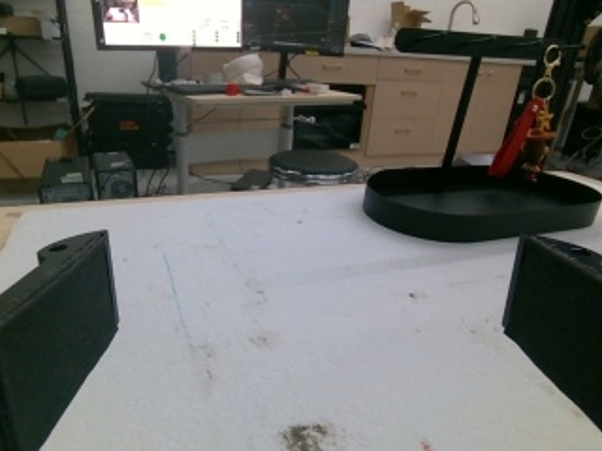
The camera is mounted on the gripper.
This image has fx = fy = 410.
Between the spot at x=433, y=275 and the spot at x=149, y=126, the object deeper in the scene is the spot at x=149, y=126.
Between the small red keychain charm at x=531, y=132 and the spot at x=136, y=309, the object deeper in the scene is the small red keychain charm at x=531, y=132.
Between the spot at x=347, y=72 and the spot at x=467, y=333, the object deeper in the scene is the spot at x=347, y=72.
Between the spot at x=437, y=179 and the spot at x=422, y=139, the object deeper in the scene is the spot at x=422, y=139.
